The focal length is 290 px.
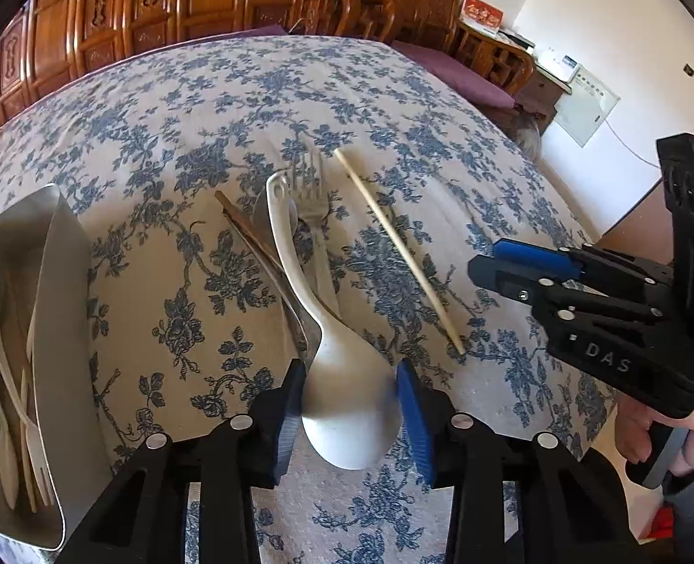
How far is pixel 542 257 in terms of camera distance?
0.492ft

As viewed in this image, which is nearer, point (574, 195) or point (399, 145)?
point (399, 145)

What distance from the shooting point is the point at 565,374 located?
7.09 inches

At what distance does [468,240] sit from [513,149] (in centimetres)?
26.0

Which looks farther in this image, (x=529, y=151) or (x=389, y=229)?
(x=529, y=151)

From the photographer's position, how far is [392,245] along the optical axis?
20.3 cm

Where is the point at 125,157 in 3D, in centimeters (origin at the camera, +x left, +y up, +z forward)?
(20.9, 12.0, 19.8)

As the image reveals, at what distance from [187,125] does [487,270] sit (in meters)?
0.294

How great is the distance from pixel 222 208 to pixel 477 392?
0.209 meters

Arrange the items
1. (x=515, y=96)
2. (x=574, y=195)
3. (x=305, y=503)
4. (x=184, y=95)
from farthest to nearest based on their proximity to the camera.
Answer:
(x=574, y=195), (x=515, y=96), (x=184, y=95), (x=305, y=503)

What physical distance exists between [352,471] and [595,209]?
1813 mm

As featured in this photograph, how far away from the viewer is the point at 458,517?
0.041 meters

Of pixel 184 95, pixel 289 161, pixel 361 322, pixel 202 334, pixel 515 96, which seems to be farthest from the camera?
pixel 515 96

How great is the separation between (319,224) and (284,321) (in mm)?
74

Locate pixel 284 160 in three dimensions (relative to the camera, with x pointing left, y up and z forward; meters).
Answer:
(0.052, 0.101, 0.225)

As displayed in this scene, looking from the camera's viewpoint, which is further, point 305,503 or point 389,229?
point 389,229

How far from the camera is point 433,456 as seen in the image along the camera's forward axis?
2.44 inches

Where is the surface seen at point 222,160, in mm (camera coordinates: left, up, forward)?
(104, 102, 214)

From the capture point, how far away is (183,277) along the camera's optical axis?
15.8 cm

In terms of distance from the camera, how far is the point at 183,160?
0.205 metres

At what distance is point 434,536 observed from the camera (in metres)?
0.110

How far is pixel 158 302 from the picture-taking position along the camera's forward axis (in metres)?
0.146
